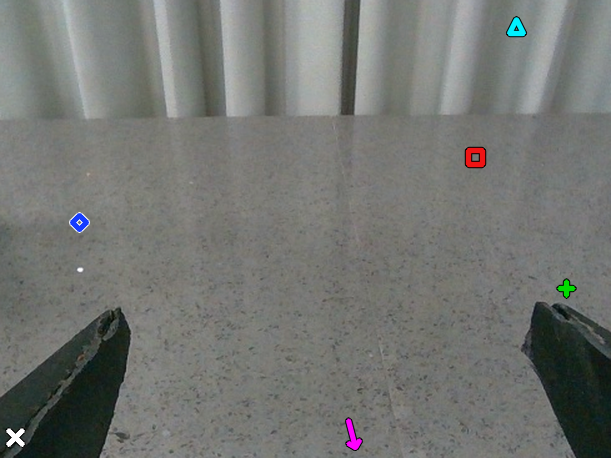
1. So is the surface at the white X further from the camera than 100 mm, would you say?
No
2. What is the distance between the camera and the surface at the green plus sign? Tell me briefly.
The surface at the green plus sign sits about 375 mm away.
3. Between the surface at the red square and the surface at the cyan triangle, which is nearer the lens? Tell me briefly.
Closer: the surface at the red square
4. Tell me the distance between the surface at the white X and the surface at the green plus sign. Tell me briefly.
386 mm
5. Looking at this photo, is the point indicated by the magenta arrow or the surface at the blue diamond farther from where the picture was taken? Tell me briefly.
The surface at the blue diamond is the farther one.
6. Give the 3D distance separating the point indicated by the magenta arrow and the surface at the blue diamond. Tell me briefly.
312 mm or so.
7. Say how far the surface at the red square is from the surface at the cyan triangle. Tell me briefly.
Somewhere around 230 mm.
